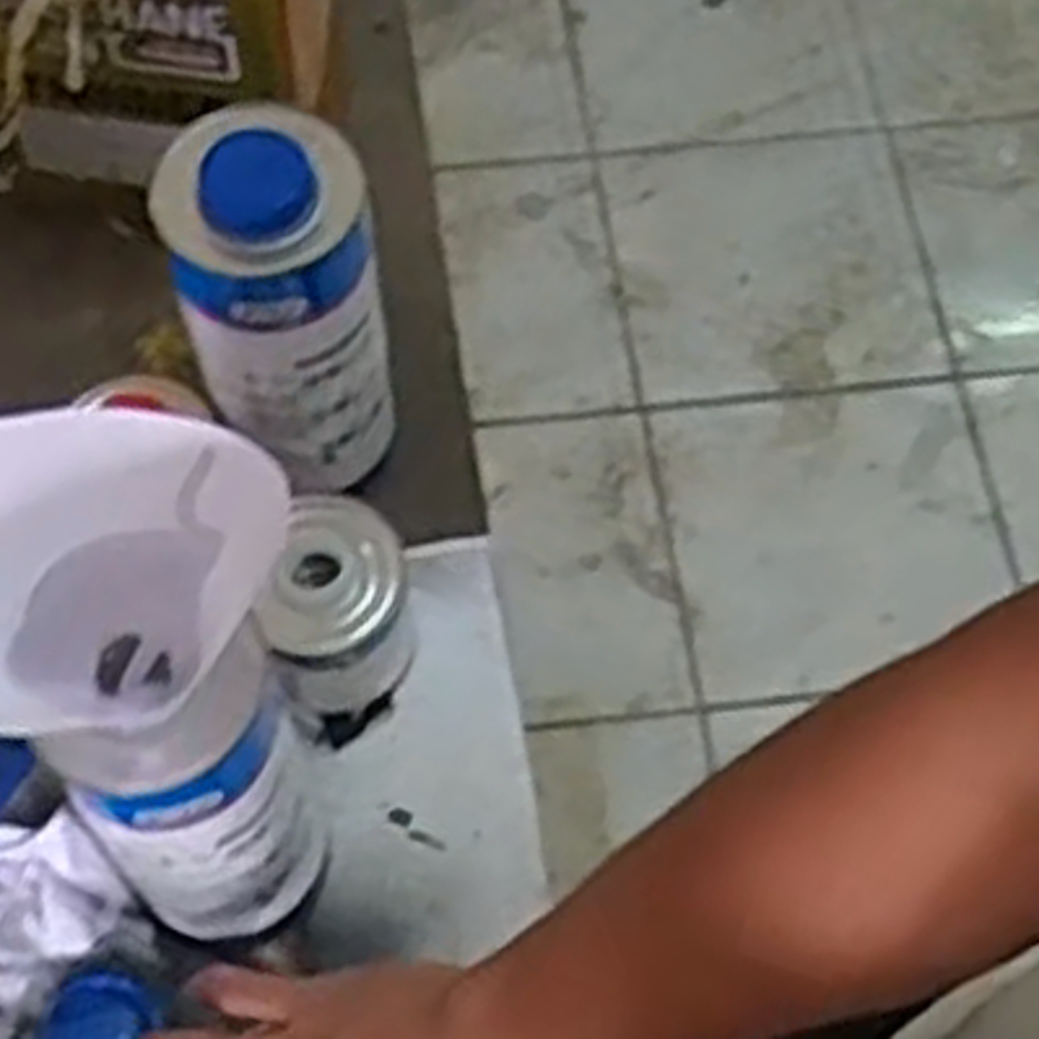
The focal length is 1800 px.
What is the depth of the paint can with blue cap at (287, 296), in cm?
77.4
